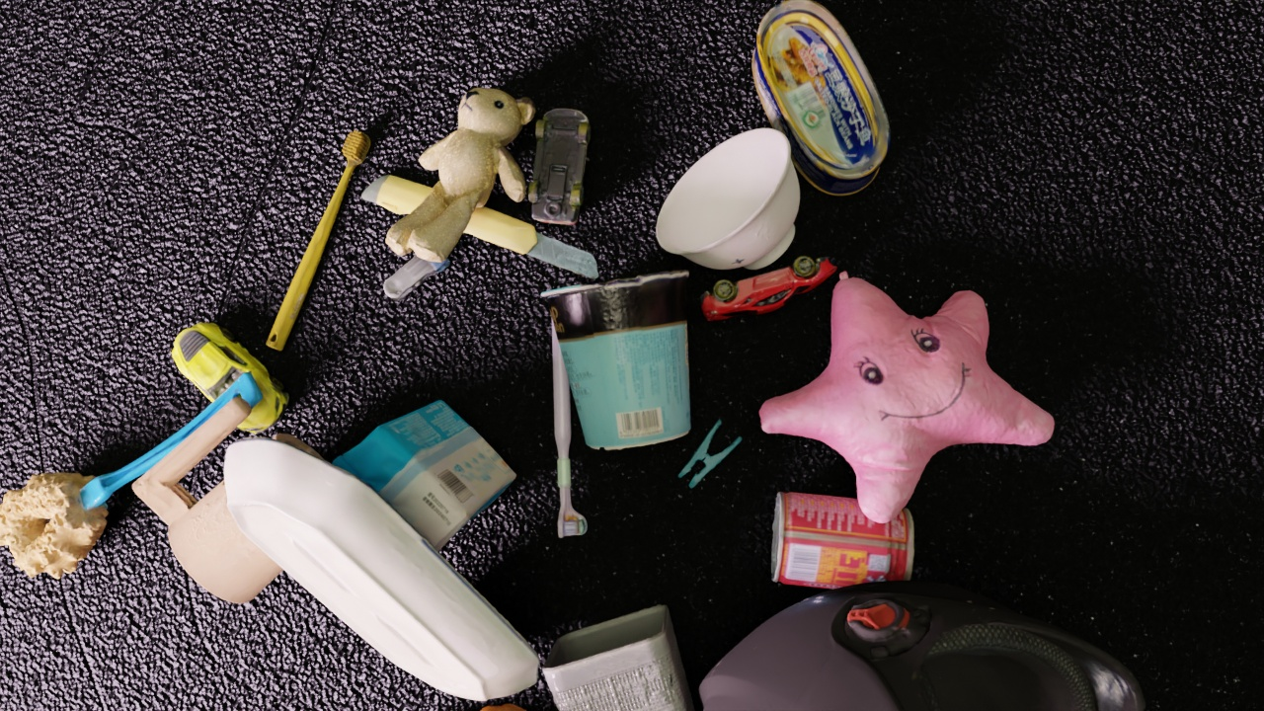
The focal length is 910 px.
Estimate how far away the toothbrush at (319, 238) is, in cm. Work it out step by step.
Opposite edges: (363, 131), (275, 350)
Actual span across the view ≈ 19.1 cm
Span in pixels = √((363 − 275)² + (350 − 131)²) = 236 px
Distance = focal length × actual span ÷ span in pixels = 910 × 19.1 ÷ 236 = 73.6 cm
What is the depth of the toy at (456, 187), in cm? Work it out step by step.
Opposite edges: (505, 92), (435, 262)
Actual span across the view ≈ 14.2 cm
Span in pixels = √((505 − 435)² + (262 − 92)²) = 184 px
Distance = focal length × actual span ÷ span in pixels = 910 × 14.2 ÷ 184 = 70.2 cm
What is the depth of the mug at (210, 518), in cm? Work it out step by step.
Opposite edges: (185, 439), (273, 579)
Actual span across the view ≈ 12.6 cm
Span in pixels = √((273 − 185)² + (579 − 439)²) = 165 px
Distance = focal length × actual span ÷ span in pixels = 910 × 12.6 ÷ 165 = 69.5 cm
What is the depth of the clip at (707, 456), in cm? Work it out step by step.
Opposite edges: (722, 423), (677, 476)
Actual span across the view ≈ 5.3 cm
Span in pixels = √((722 − 677)² + (476 − 423)²) = 70 px
Distance = focal length × actual span ÷ span in pixels = 910 × 5.3 ÷ 70 = 68.9 cm
